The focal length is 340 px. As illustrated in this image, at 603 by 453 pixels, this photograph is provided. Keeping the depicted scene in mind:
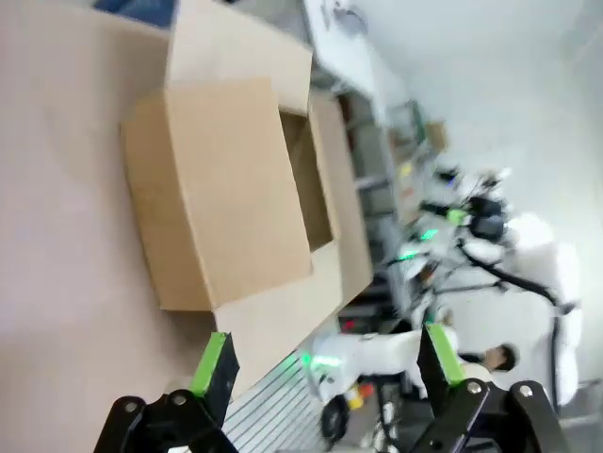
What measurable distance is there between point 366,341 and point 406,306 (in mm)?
1003

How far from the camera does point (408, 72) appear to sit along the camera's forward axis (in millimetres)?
3018

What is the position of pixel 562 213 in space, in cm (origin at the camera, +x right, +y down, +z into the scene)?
(249.3, -16.9, 259.5)

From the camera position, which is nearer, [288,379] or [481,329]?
[288,379]

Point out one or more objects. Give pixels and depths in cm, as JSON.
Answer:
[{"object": "box", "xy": [226, 190], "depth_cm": 35.5}]

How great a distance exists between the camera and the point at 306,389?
885 mm

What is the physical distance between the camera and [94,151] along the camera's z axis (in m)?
0.349

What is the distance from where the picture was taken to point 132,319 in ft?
1.206

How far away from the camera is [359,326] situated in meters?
2.102

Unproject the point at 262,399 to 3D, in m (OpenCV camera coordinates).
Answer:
(-0.092, 0.393, 0.734)

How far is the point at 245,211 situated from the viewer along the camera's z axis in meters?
0.365

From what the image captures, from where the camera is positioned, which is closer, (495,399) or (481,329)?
(495,399)

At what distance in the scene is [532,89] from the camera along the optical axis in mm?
2541

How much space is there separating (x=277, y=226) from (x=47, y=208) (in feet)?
0.848

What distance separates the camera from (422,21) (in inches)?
81.52

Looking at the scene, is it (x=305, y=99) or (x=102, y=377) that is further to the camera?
(x=305, y=99)

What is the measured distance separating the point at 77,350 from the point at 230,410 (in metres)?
0.442

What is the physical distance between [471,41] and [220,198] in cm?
306.8
